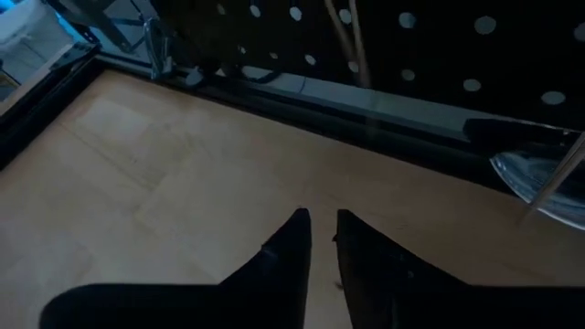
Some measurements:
The segment joining point (x=118, y=47) and the peg board at pixel (x=411, y=37) has a length of 15.5 inches.
For the peg board at pixel (x=411, y=37) versus point (x=49, y=71), closer to the camera is the peg board at pixel (x=411, y=37).
The distance from the camera to the thin rod at pixel (x=358, y=42) is 6.4 inches.
From the lens, point (x=80, y=184) is about 11.9 inches away.
The depth of point (x=196, y=107) minus the depth of point (x=496, y=168) comes out to 6.2 inches.
Of the pair point (x=351, y=276) and point (x=176, y=59), the one farther out is point (x=176, y=59).
From where the picture was taken, point (x=118, y=47) is about 15.3 inches away.
The distance separating point (x=80, y=184) and the thin rod at pixel (x=358, y=42) is roughly 11.9 inches.
